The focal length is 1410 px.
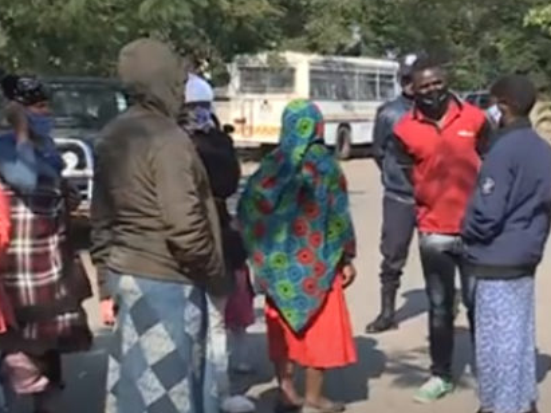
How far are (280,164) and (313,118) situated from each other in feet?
0.98

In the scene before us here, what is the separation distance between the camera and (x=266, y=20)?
75.5 ft

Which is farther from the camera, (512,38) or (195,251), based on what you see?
(512,38)

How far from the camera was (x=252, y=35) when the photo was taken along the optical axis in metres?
23.7

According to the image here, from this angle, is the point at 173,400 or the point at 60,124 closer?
the point at 173,400

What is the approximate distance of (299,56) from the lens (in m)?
33.7

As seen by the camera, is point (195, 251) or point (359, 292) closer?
point (195, 251)

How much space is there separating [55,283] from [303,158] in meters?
1.43

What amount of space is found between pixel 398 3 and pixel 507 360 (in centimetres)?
3606

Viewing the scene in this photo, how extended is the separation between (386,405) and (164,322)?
2.69m

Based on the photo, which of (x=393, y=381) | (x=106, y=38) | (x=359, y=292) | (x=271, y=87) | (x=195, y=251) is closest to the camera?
(x=195, y=251)

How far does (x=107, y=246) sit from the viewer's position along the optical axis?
5.66 m

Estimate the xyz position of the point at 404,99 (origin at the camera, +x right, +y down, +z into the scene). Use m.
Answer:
(0.92, -0.77, 10.13)

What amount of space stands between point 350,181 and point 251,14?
8.78m

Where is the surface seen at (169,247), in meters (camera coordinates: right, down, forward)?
(-0.40, 0.16, 5.46)

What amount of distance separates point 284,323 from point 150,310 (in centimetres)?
202

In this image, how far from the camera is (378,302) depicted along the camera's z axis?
11565 millimetres

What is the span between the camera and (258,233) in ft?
24.4

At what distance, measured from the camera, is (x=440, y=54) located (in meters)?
8.51

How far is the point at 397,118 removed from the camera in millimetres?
9946

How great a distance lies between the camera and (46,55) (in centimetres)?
1649

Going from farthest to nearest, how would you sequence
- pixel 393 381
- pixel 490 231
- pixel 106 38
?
pixel 106 38
pixel 393 381
pixel 490 231

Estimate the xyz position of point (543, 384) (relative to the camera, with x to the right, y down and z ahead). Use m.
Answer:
(1.60, 1.06, 8.36)
